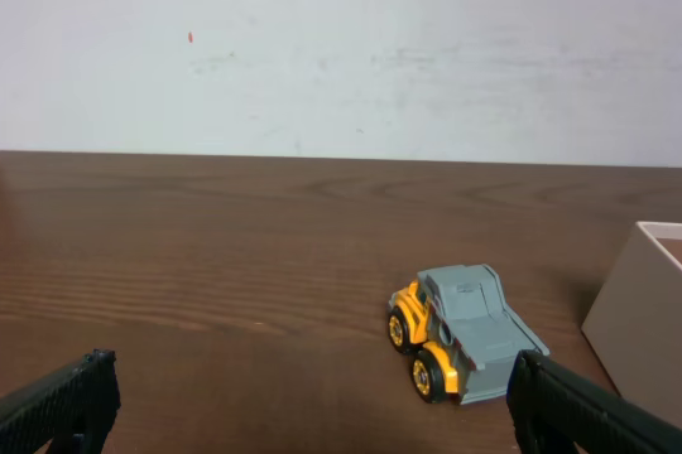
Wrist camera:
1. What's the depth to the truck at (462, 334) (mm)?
Its depth is about 242 millimetres.
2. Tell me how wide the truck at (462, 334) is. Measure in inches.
Around 3.0 inches across.
